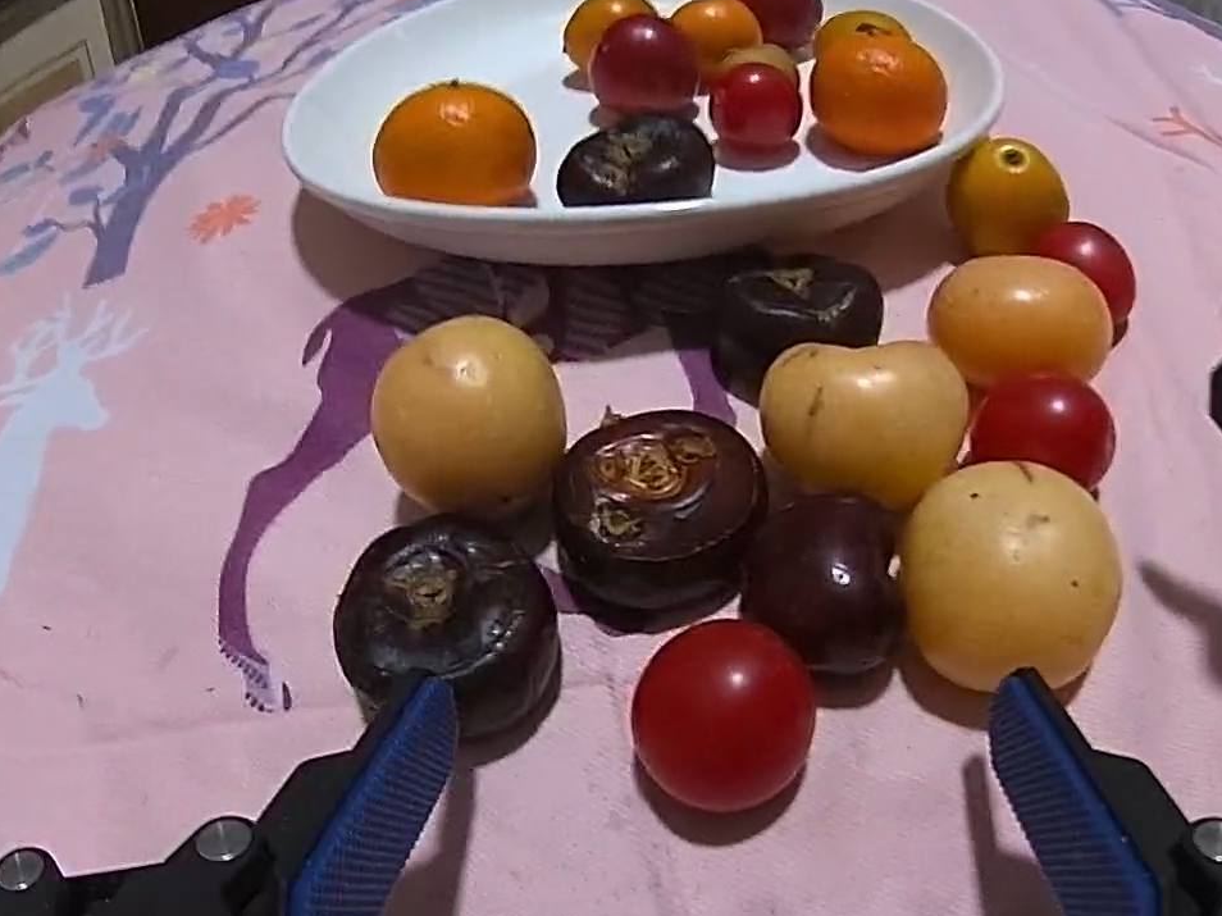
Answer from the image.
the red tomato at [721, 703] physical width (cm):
2.8
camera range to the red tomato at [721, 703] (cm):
11.2
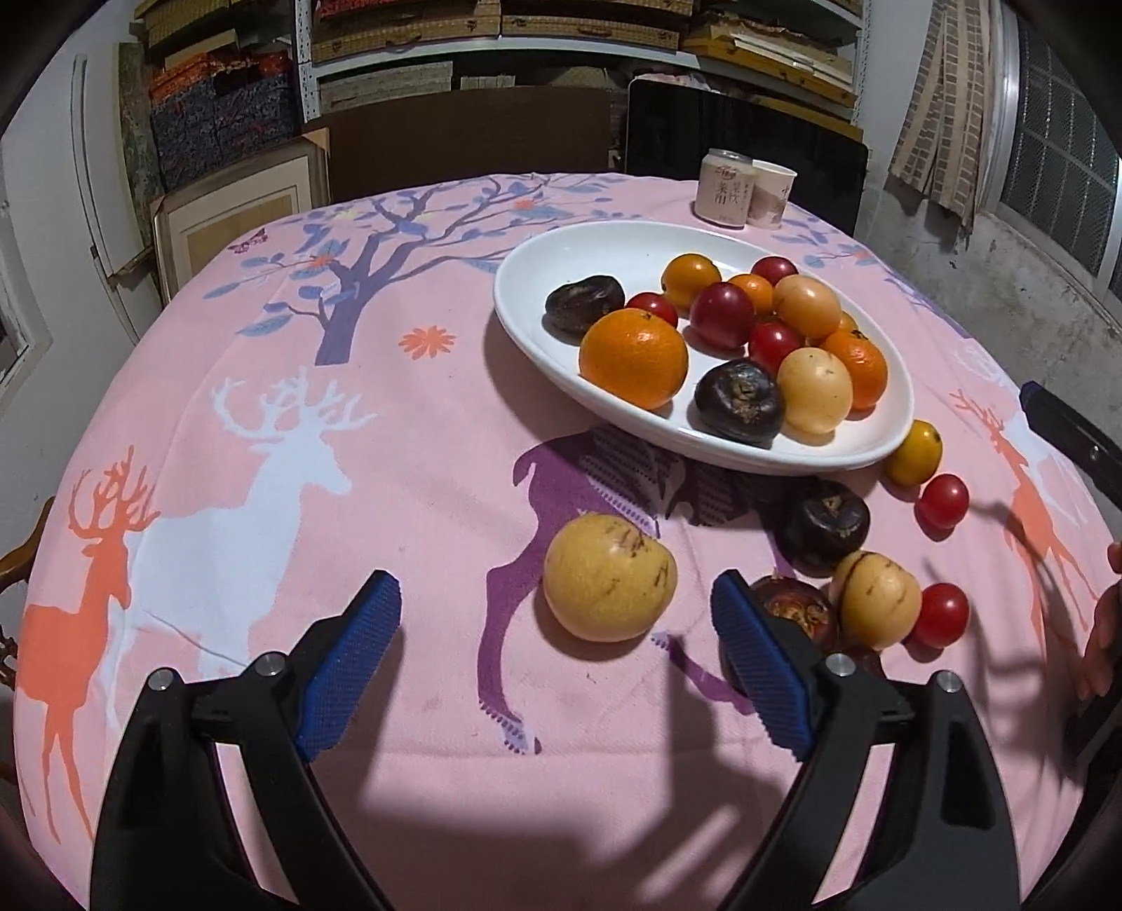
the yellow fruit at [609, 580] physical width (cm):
3.9
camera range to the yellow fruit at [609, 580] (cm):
11.4
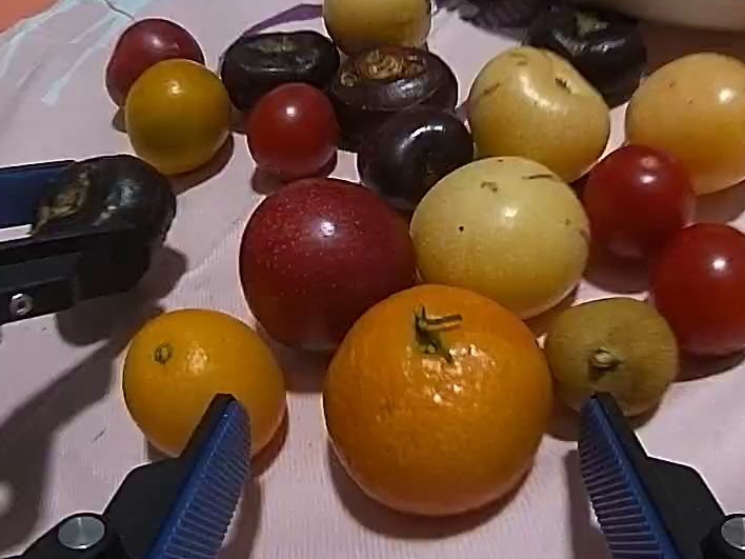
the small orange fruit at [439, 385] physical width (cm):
4.1
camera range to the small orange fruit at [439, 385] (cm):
11.1
